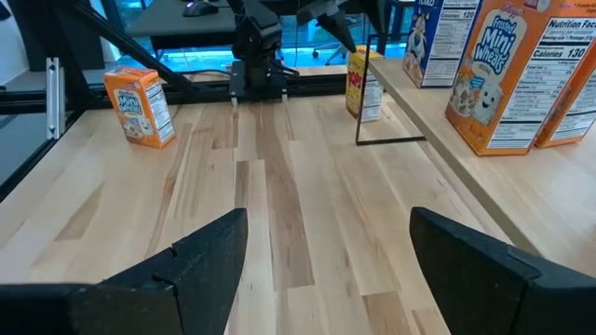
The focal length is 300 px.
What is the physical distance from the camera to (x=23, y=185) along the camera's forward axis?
1.431 ft

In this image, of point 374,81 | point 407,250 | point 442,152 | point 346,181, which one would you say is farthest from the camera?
point 374,81

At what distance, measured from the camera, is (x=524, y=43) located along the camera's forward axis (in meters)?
0.197

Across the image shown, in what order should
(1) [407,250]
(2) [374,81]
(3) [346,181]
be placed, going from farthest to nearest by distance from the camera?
(2) [374,81] > (3) [346,181] > (1) [407,250]

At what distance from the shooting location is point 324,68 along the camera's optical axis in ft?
2.636

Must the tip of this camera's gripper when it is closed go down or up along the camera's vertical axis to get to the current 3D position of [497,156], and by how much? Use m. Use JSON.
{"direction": "up", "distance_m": 0.027}

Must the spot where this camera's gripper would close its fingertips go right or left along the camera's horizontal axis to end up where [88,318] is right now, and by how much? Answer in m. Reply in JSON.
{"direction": "left", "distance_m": 0.039}

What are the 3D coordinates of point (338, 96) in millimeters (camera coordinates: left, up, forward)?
(-78, 161, 681)

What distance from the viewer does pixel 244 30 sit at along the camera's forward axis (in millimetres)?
573

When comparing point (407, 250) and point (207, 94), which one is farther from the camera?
point (207, 94)

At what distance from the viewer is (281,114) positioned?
0.608 m

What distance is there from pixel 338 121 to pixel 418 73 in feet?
0.810

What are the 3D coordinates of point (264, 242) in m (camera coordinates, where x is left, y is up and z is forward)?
(0.047, -0.090, 0.361)

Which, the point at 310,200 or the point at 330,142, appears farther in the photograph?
the point at 330,142

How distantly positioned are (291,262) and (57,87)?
55.4 centimetres

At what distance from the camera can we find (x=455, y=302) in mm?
79

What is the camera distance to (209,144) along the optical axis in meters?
0.525

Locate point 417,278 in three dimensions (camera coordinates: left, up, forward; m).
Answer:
(-0.122, -0.120, 0.323)

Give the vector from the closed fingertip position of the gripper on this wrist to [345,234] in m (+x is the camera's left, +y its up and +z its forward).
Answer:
(-0.040, -0.063, 0.262)

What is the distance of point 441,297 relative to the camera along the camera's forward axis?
8.6 centimetres

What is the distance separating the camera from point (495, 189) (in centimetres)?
21.7

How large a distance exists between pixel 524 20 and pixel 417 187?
0.274 m

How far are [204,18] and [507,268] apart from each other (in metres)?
1.128

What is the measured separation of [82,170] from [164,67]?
0.254 meters

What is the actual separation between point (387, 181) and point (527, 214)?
252 millimetres

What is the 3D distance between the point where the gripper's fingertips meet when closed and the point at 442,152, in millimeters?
193

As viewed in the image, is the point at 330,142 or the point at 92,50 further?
the point at 92,50
